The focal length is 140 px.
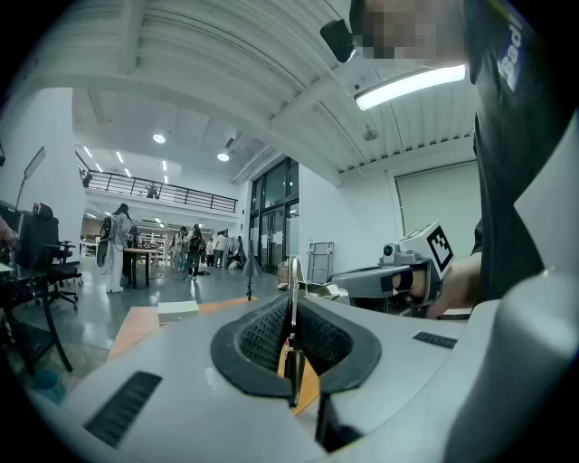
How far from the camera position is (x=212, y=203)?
529.1 centimetres

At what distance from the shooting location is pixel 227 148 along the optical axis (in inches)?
166.05

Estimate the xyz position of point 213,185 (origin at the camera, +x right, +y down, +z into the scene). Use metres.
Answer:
(-3.279, -1.919, 5.316)

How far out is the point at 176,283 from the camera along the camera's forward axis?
247.4cm

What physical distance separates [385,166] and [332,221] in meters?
1.56

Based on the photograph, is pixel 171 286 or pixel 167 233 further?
pixel 167 233

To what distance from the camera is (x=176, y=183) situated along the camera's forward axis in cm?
428.5

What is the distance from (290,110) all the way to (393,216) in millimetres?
2341

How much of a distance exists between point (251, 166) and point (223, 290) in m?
4.45

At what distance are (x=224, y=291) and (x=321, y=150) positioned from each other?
3300 mm

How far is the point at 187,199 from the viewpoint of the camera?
4647 millimetres

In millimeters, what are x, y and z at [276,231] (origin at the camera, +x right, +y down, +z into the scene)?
(-456, 63, 4600)

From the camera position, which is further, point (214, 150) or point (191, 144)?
point (214, 150)

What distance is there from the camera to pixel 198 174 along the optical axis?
4.83m

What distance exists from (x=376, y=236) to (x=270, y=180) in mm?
4307

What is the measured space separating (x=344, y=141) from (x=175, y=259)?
555.4 cm

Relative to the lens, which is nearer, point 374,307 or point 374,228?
point 374,307

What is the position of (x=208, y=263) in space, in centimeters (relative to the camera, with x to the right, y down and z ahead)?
(-330.0, 136.5, 499.1)

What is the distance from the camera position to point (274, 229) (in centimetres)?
468.5

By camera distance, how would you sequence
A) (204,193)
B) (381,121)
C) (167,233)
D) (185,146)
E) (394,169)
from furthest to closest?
(204,193) > (167,233) > (185,146) > (394,169) > (381,121)

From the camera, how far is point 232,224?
585.9cm

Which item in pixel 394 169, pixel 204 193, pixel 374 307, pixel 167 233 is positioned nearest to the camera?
pixel 374 307

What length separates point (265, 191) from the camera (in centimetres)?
532.1
